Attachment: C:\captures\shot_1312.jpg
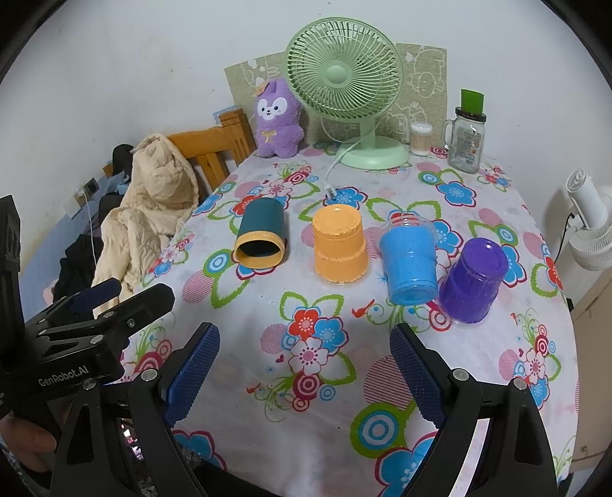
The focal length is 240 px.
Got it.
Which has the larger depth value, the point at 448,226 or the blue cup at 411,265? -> the point at 448,226
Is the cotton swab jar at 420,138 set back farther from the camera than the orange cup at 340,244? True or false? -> true
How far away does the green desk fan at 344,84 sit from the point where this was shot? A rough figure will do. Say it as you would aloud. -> thirty-one centimetres
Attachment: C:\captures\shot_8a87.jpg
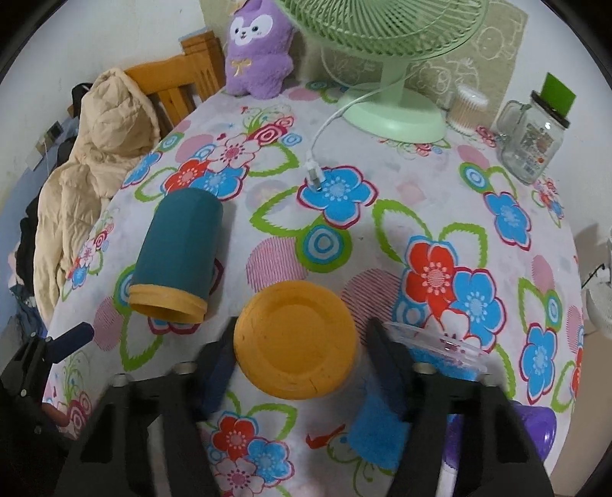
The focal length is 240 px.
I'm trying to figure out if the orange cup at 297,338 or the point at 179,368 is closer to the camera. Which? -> the point at 179,368
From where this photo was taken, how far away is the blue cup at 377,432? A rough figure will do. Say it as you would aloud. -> ten centimetres
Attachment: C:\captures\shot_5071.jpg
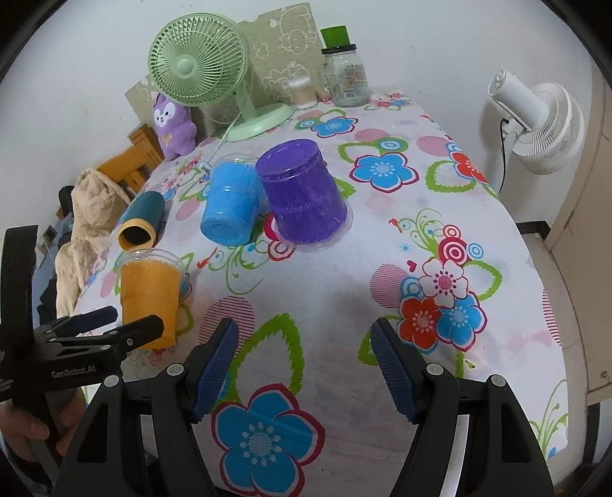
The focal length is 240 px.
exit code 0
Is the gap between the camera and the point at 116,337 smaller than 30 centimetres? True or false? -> true
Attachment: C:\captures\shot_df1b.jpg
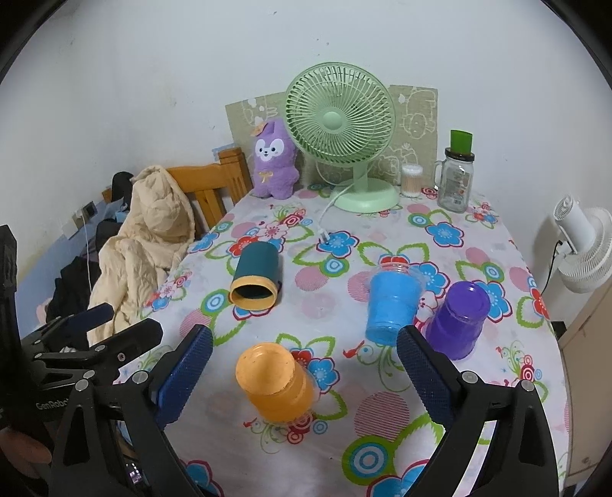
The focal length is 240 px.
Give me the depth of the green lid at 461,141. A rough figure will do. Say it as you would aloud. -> thirty-seven centimetres
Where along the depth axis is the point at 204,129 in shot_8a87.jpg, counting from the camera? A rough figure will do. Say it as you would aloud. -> thirty-one centimetres
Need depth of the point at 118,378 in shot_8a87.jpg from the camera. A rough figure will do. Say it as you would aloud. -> six centimetres
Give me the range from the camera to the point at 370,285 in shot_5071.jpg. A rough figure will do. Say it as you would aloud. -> eighteen centimetres
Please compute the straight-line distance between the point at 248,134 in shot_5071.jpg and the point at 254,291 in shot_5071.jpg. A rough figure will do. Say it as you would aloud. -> forty centimetres
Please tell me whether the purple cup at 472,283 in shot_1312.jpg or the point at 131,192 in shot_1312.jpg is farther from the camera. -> the point at 131,192 in shot_1312.jpg
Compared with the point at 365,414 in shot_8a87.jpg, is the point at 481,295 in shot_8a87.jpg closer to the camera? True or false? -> false
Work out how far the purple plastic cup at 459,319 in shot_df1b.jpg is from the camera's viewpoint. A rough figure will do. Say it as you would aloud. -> nineteen centimetres
